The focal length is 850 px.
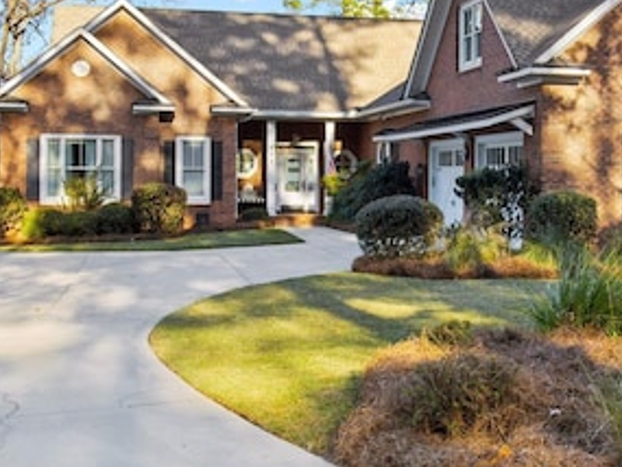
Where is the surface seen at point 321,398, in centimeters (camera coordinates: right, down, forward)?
(8, 113, 590)

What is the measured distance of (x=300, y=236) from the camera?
20793 mm

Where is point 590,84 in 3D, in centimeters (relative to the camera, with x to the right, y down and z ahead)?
(535, -287, 1569)

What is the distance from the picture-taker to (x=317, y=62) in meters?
28.1

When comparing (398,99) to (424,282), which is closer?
(424,282)

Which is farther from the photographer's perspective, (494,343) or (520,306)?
(520,306)

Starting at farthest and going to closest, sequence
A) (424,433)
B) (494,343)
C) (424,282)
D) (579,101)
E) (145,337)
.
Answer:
1. (579,101)
2. (424,282)
3. (145,337)
4. (494,343)
5. (424,433)

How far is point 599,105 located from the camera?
51.7 ft

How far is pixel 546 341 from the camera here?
257 inches

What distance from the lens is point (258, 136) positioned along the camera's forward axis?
27.3 metres

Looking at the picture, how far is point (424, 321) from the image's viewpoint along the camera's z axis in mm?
8663

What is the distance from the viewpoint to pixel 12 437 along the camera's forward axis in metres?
5.38

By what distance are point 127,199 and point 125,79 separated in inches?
122

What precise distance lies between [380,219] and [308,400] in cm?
769

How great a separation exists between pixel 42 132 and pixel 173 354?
15932mm

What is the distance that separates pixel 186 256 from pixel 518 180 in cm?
642

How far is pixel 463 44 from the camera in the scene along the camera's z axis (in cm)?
1948

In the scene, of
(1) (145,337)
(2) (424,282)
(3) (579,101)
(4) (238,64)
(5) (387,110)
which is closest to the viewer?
(1) (145,337)

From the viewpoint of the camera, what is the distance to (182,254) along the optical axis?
16511 millimetres

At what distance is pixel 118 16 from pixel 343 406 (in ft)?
65.9

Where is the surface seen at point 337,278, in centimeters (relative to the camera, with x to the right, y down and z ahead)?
(39, 64, 1229)

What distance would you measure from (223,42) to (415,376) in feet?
79.9

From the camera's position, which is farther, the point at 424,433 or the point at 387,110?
the point at 387,110
